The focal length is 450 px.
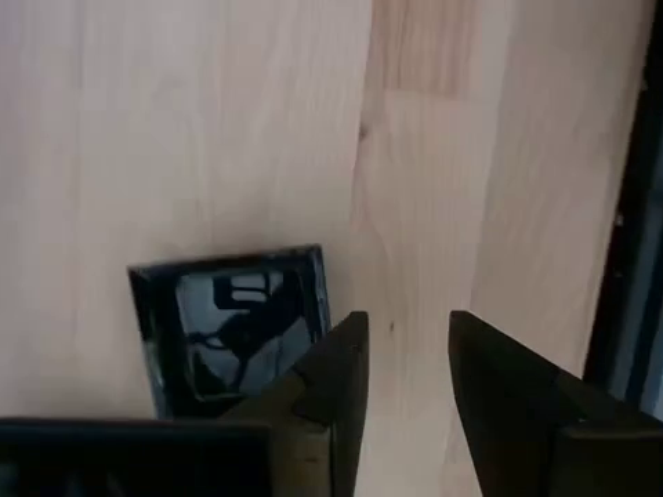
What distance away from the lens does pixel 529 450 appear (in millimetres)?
66

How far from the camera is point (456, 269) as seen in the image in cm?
15.9

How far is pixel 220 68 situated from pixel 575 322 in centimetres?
15.6

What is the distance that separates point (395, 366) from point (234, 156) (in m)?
0.094

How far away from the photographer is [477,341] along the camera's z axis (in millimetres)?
86

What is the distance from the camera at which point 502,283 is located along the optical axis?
0.525ft

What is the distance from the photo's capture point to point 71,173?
154mm

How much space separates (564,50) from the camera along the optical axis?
14.8 centimetres

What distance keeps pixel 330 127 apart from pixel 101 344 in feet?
0.367

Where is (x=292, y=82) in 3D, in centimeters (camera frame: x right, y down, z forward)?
(-1.3, -5.5, 15.0)

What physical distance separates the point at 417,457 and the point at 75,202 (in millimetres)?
154

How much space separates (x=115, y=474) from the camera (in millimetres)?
37

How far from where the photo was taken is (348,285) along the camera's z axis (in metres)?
0.159

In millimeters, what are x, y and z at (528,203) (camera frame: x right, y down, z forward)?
(70, -16, 156)

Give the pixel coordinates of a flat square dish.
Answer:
(235,325)
